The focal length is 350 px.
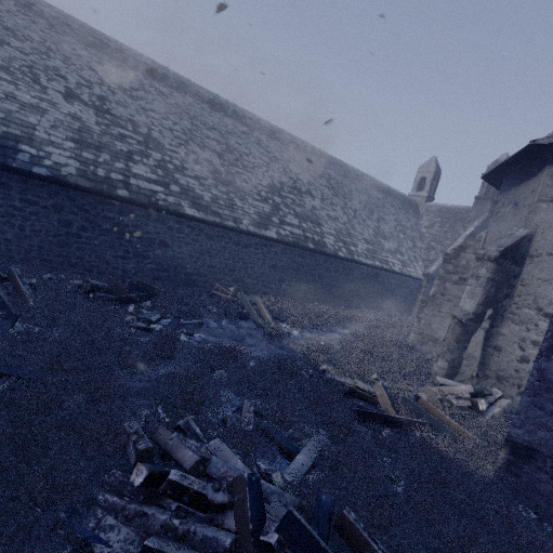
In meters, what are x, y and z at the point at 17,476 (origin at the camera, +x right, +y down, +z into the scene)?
(-2.29, 1.77, 3.15)

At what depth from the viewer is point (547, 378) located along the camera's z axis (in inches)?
209

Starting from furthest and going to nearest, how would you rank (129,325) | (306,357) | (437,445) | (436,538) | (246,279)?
(246,279), (306,357), (129,325), (437,445), (436,538)

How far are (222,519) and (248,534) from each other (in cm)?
31

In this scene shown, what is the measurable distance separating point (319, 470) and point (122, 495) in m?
2.32

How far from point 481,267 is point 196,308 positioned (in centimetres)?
819

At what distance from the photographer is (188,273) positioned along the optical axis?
12469 mm

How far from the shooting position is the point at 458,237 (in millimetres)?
23672

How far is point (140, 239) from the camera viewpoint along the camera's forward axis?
1121 centimetres

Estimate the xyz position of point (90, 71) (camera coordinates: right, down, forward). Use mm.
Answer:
(-6847, -7549, 12837)

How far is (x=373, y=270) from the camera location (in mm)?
18547

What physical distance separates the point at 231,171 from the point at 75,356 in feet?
36.7

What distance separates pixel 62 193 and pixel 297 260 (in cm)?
893

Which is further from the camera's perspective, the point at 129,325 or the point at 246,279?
the point at 246,279

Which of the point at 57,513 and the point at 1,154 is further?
the point at 1,154

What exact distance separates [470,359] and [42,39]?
17.4m

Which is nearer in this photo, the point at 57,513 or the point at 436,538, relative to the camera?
the point at 57,513

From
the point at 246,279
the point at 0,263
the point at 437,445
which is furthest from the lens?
the point at 246,279

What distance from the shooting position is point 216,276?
43.2 feet

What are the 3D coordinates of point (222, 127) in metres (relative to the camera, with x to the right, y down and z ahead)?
(-2.61, -7.25, 16.76)

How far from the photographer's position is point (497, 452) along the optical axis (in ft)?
19.3

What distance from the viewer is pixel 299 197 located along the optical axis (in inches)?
677

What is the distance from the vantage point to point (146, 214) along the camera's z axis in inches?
438
